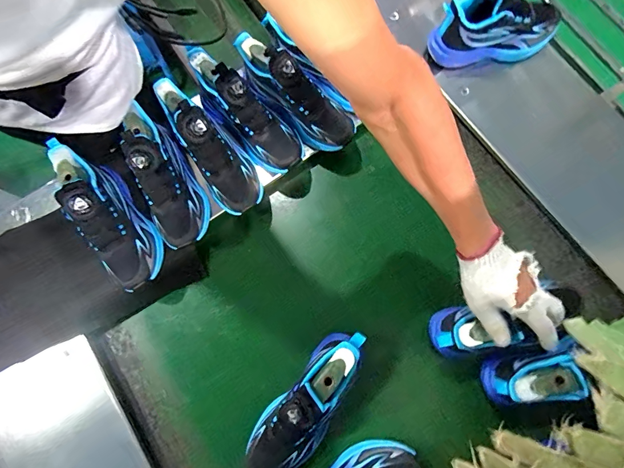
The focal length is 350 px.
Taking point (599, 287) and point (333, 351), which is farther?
point (599, 287)

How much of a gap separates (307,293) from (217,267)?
17.0 cm

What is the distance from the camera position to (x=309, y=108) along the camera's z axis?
58.7cm

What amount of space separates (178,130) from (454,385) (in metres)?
0.60

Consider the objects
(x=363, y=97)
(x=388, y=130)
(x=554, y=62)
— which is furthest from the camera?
(x=554, y=62)

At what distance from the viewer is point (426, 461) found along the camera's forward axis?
0.52 metres

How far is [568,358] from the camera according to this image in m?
0.47

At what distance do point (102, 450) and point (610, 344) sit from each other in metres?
0.76

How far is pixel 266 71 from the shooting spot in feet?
1.92

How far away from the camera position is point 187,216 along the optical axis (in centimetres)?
57.8

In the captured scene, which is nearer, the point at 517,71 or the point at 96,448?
the point at 96,448

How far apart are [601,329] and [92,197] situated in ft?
2.57

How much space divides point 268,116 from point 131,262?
32.8cm

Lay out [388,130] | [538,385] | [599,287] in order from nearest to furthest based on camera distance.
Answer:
1. [388,130]
2. [538,385]
3. [599,287]

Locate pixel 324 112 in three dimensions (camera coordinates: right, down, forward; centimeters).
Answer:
(2.2, -20.6, 59.6)

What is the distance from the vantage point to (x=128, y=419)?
56.0cm

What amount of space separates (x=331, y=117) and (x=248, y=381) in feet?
1.56

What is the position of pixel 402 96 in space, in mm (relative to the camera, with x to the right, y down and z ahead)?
(85, -129, 330)

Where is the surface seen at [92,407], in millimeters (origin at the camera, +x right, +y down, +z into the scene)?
(-350, 276, 561)

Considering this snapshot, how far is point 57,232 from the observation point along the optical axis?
640 mm

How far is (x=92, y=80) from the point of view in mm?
470

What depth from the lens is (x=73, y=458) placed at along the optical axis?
0.55 m

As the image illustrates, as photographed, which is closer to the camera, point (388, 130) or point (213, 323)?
point (388, 130)
